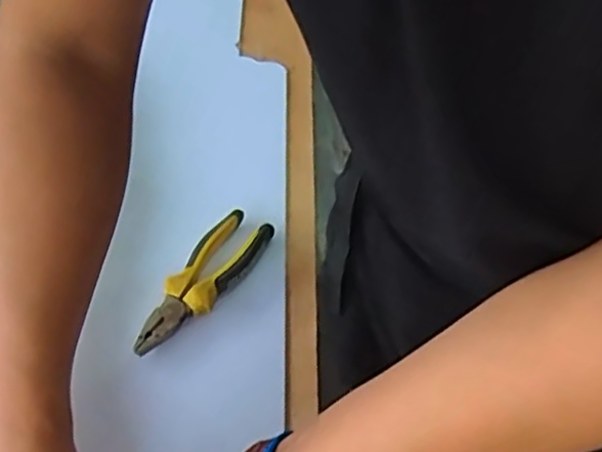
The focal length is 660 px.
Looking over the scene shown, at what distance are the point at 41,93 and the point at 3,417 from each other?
18.8 centimetres

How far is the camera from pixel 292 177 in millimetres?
757

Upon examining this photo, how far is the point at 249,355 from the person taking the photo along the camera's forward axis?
606 millimetres

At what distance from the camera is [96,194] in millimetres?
404

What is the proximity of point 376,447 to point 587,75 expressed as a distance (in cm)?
20.8

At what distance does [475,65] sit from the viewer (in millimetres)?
268

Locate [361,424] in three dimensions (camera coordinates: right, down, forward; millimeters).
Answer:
(32, 112, 369)

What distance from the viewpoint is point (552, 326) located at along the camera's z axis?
0.320 m

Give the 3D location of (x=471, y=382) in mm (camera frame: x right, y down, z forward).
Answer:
(82, 79, 338)

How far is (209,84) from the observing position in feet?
3.448

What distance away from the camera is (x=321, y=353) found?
0.615m

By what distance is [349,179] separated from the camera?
54.0 cm

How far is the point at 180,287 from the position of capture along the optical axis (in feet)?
2.013

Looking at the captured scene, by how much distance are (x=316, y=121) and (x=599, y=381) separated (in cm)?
59.6

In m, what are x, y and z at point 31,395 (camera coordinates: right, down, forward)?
(-0.158, 0.099, 0.360)

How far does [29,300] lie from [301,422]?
273mm
